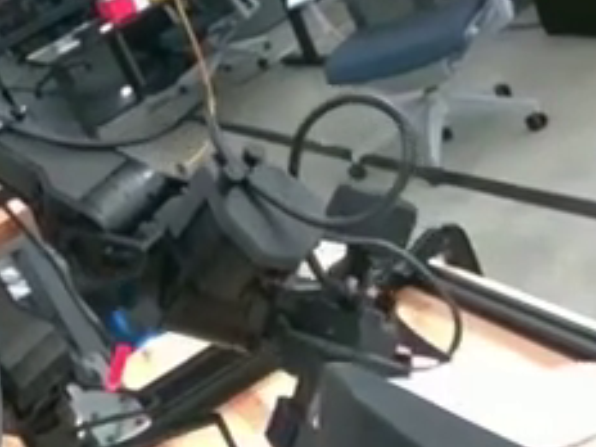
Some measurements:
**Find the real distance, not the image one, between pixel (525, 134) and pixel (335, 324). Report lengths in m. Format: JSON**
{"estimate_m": 2.88}

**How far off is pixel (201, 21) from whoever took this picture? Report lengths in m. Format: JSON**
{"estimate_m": 5.14}

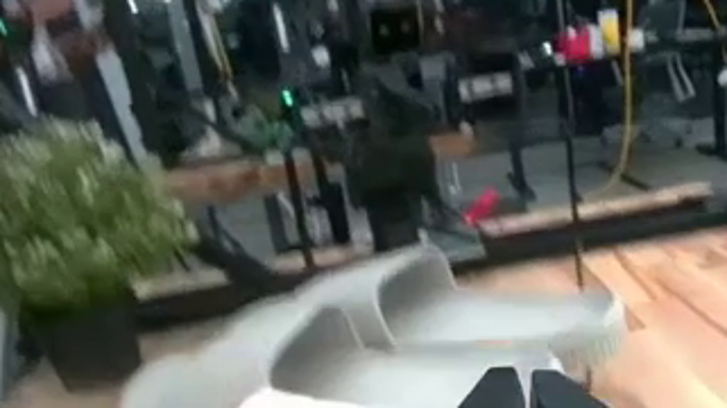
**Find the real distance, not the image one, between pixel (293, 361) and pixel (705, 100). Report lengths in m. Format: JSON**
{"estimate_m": 5.13}

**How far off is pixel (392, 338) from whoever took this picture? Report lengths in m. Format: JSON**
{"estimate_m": 0.43}

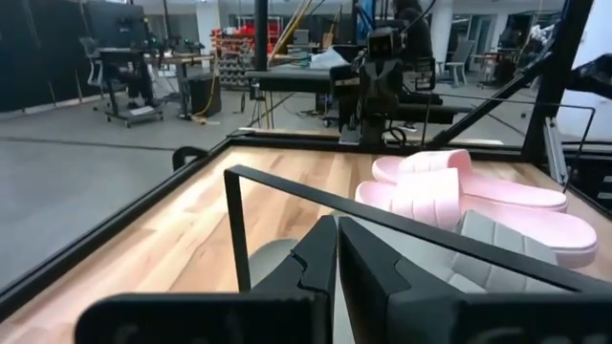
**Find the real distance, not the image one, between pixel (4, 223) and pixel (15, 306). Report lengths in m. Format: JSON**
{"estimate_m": 2.13}

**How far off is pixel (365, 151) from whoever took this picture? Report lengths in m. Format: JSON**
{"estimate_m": 0.78}

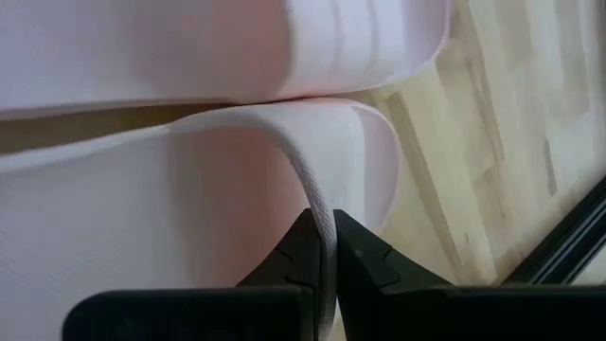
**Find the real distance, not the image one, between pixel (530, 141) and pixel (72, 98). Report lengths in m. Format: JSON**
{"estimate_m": 0.42}

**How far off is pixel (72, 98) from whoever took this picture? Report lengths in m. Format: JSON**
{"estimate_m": 0.16}

